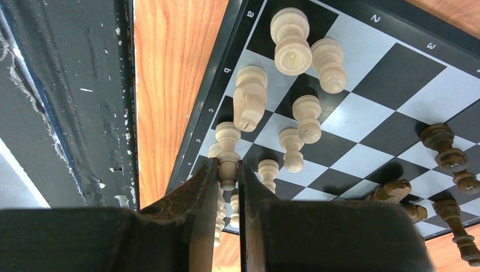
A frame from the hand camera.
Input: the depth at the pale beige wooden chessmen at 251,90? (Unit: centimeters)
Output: ~11.3 centimeters
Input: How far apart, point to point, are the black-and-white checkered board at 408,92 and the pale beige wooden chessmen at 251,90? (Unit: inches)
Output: ~3.5 inches
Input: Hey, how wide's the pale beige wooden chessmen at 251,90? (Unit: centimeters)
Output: ~1.6 centimeters
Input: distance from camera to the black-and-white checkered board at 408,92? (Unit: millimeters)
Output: ~131 millimeters
